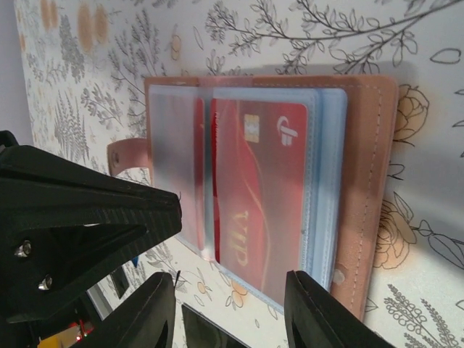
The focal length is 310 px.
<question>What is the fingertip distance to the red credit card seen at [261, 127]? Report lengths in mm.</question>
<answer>60 mm.</answer>
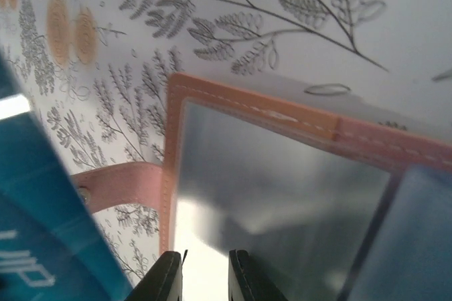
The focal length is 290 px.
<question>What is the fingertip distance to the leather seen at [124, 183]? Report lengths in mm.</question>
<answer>51 mm.</answer>
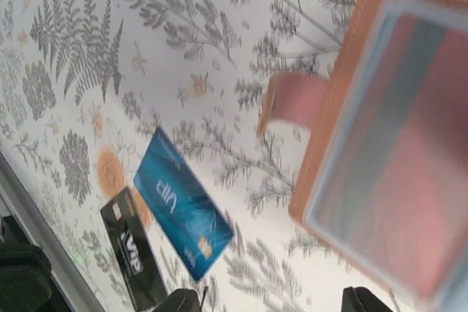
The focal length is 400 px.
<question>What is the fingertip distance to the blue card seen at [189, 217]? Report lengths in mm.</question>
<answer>150 mm.</answer>
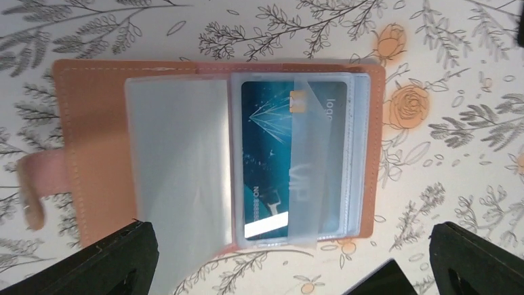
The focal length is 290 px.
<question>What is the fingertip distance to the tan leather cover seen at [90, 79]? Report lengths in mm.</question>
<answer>113 mm.</answer>
